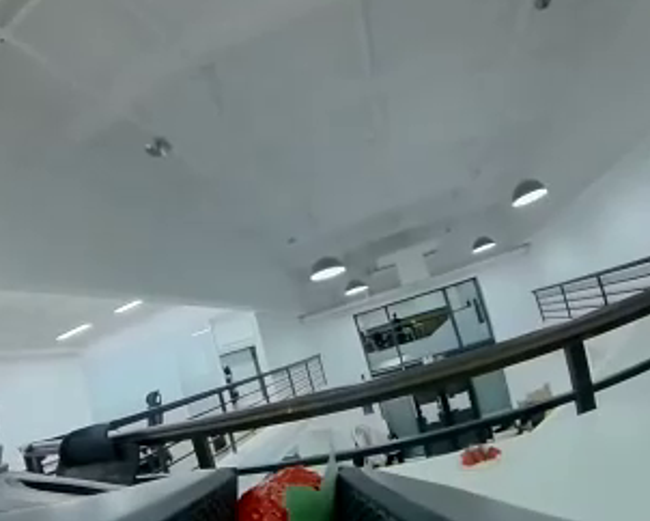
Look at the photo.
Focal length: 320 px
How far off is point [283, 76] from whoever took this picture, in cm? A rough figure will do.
~295 cm
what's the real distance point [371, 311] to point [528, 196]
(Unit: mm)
~4733 mm
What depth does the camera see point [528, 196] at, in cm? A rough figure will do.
~426 cm
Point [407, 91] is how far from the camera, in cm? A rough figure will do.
~367 cm
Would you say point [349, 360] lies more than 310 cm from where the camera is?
yes
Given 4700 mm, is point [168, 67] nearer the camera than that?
yes
